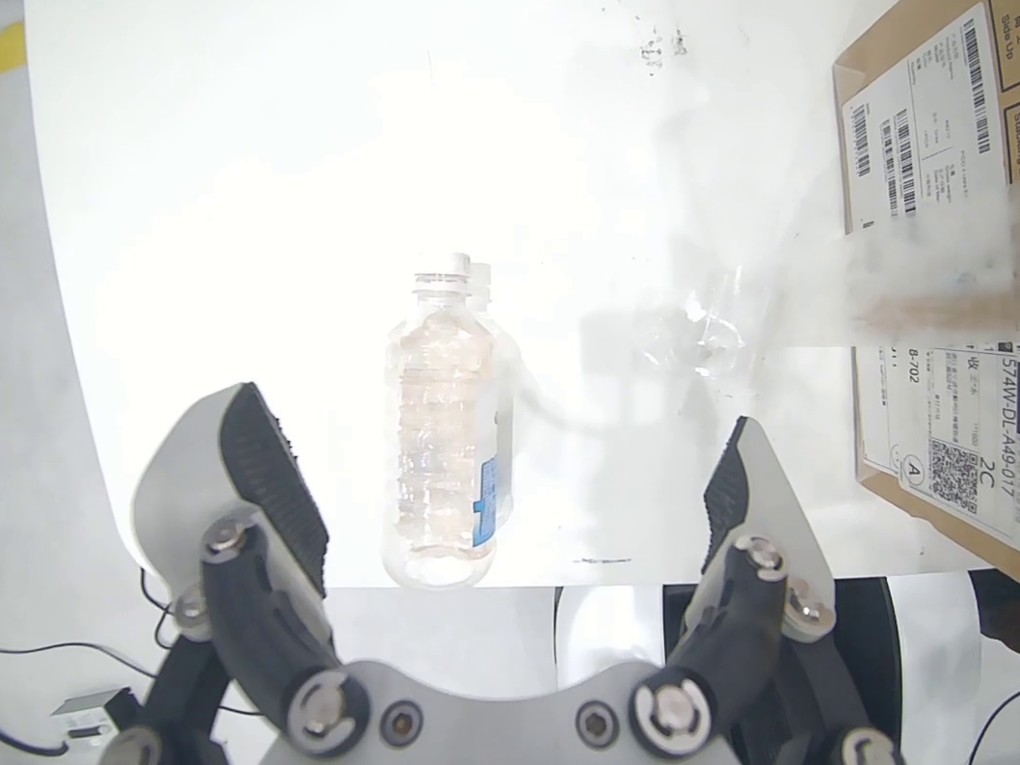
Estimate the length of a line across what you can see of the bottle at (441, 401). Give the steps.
Actual size ≈ 17.2 cm
Opposite edges: (438, 587), (445, 258)
Size in the image = √((445 − 438)² + (587 − 258)²) = 329 px
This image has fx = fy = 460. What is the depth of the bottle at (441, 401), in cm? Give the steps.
Distance from the camera = focal length × actual size ÷ size in the image = 460 × 17.2 ÷ 329 = 24.0 cm
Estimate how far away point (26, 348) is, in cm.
105.8
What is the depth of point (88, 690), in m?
1.177
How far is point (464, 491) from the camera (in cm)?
24.6
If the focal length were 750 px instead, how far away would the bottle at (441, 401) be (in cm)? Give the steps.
Distance from the camera = focal length × actual size ÷ size in the image = 750 × 17.2 ÷ 329 = 39.2 cm
